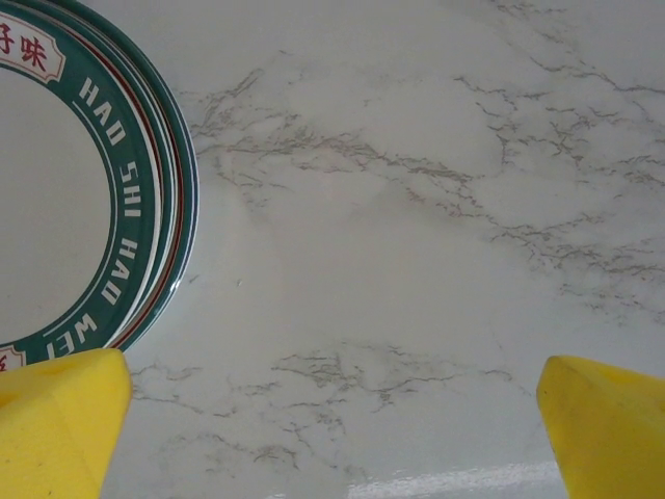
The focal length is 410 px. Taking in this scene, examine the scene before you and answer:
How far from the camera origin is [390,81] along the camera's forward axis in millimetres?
216

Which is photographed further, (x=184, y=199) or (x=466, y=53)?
(x=466, y=53)

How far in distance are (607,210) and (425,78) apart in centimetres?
12.2

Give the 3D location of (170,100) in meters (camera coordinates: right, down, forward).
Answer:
(-0.075, -0.069, 0.189)

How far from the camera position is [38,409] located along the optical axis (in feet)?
0.222

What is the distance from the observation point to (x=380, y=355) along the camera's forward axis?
0.737 ft

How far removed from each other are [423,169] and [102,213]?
0.164m

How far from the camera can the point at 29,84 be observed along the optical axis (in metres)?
0.190

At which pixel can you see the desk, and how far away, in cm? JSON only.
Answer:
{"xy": [416, 208], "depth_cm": 22.0}

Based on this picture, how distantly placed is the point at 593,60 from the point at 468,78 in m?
0.068

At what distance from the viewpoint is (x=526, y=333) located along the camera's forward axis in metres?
0.223

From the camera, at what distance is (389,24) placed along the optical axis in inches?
8.42

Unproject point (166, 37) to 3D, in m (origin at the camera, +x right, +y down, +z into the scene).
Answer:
(-0.088, -0.112, 0.215)

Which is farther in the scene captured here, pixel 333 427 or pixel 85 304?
pixel 333 427

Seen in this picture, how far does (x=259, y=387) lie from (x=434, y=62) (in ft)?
0.657

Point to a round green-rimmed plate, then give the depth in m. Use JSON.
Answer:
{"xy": [63, 187], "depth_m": 0.195}

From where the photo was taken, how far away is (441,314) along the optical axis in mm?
223

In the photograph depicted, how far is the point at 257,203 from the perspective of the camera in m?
0.220

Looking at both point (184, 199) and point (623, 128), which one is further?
point (623, 128)
